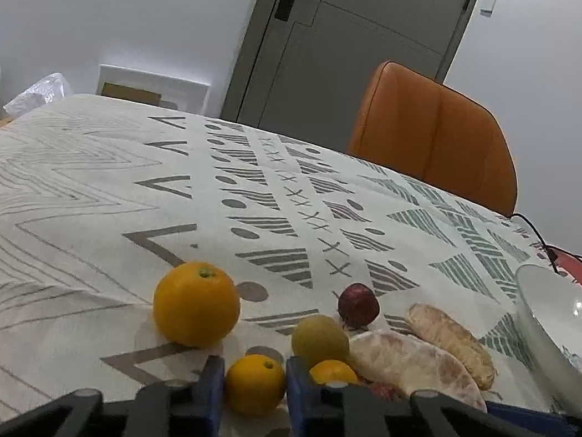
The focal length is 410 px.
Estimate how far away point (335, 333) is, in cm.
18.6
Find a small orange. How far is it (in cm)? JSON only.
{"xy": [256, 379], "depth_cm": 13.2}
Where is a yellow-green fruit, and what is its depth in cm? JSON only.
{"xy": [318, 337], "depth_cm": 18.3}
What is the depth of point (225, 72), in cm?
150.3
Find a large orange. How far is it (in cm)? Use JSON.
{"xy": [195, 299], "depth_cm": 16.7}
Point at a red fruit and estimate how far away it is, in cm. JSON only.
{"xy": [358, 304], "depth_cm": 22.0}
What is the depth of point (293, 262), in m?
0.252
